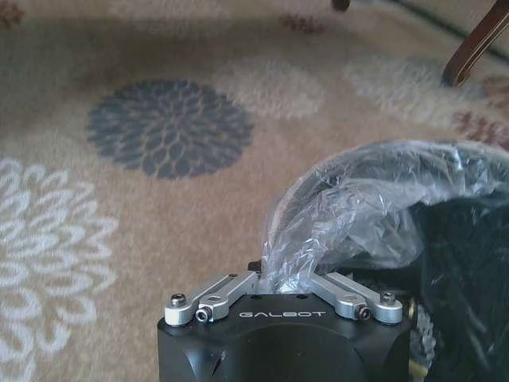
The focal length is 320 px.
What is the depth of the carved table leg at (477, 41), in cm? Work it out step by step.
Real size ≈ 7.1 cm
Endpoints: (469, 35), (486, 48)
Size in pixels = √((486 - 469)² + (48 - 35)²) = 21 px
Distance = focal length × real size / size in pixels = 320 × 7.1 / 21 = 108.2 cm
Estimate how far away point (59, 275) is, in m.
0.456
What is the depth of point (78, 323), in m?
0.419
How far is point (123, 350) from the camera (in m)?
0.408
